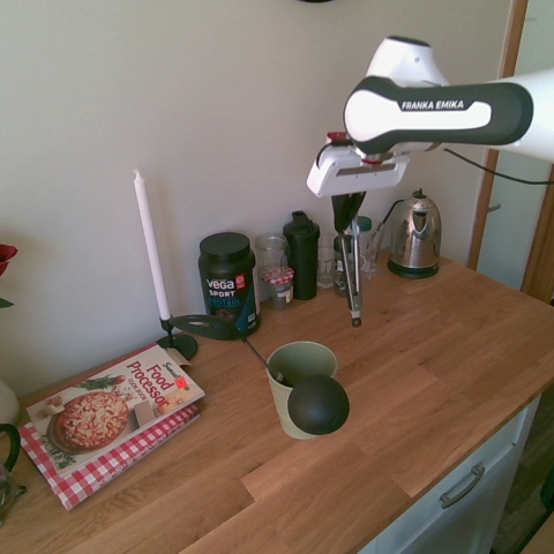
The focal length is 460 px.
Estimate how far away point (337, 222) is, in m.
0.877
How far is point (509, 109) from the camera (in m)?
0.465
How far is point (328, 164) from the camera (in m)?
0.735
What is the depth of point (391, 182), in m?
0.852
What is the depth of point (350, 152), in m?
0.758
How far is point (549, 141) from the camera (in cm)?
46.6
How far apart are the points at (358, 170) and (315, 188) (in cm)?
8.4
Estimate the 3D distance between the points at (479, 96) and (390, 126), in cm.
11.8
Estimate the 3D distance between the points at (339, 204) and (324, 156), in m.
0.133
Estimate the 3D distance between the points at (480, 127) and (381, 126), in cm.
13.3
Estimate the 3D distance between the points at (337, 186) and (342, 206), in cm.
7.1
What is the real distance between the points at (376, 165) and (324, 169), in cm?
9.7
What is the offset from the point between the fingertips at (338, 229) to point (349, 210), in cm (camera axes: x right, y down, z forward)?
1.6, -3.0, -4.2
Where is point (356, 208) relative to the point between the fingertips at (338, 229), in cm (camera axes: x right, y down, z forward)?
3.0, -3.5, -3.6
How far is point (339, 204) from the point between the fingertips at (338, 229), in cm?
6.1
